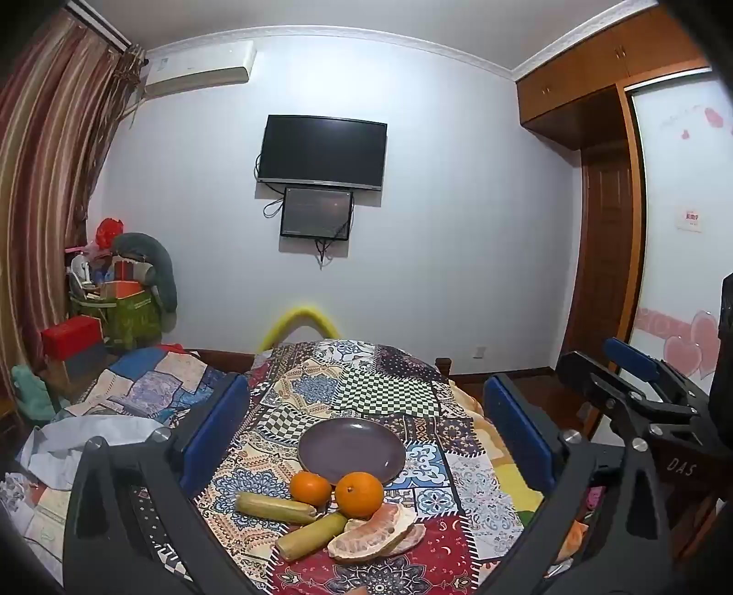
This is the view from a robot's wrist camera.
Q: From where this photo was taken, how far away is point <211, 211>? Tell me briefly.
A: It's 1.48 m away.
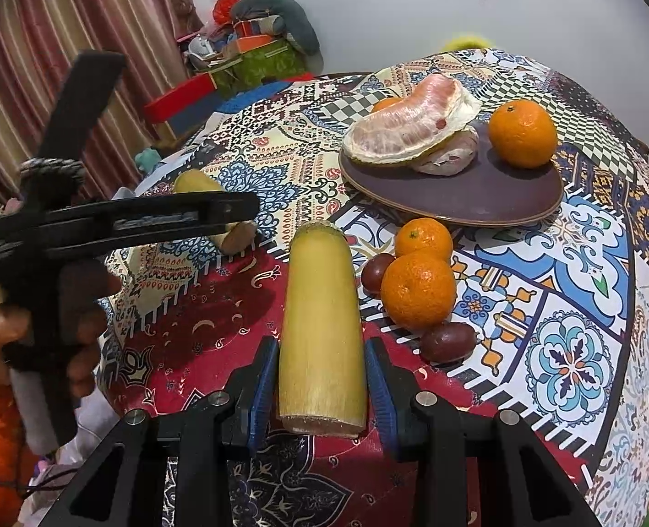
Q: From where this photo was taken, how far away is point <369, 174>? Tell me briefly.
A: It's 0.22 m away.
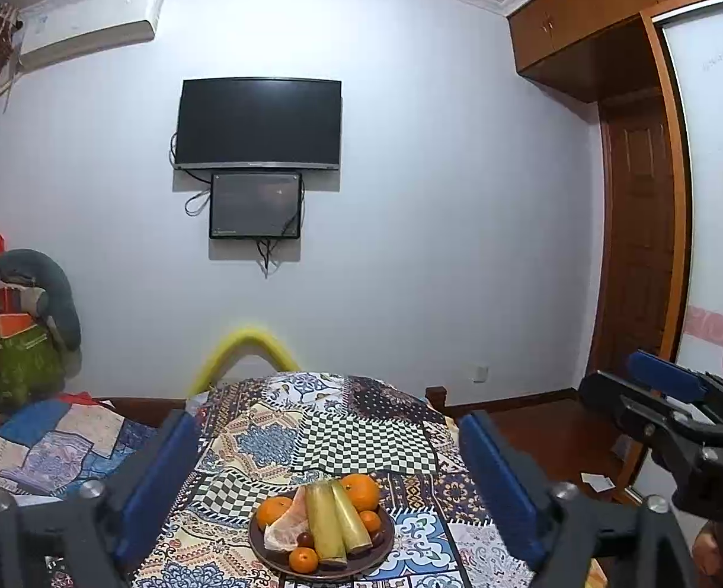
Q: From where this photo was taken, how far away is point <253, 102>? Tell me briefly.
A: It's 1.39 m away.
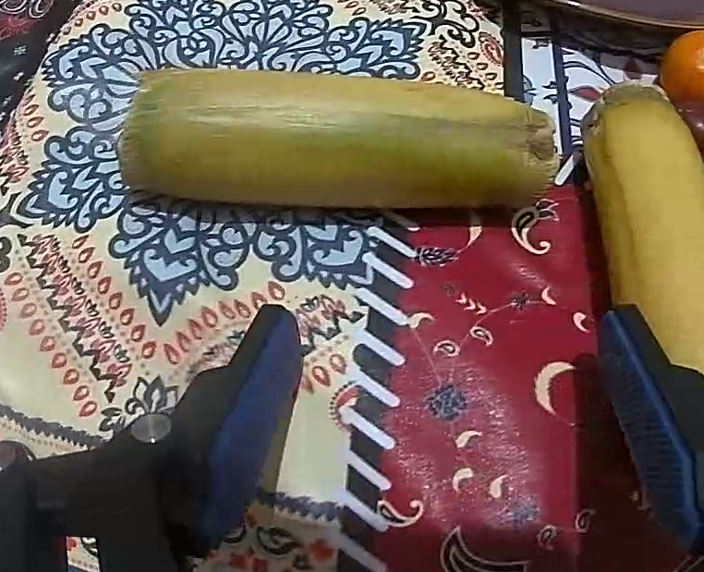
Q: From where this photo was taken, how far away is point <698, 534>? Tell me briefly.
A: It's 0.06 m away.
